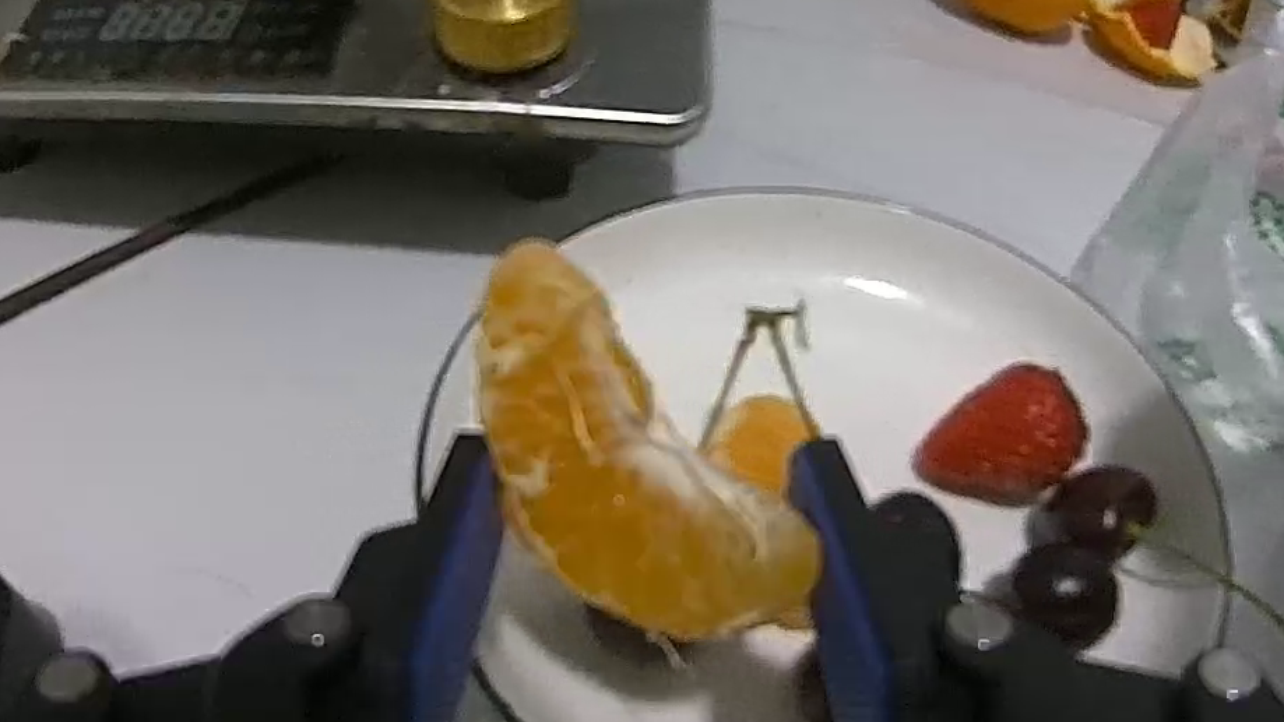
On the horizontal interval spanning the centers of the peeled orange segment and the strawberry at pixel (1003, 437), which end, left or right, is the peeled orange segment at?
left

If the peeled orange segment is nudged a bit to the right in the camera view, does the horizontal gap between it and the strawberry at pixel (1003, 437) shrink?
yes

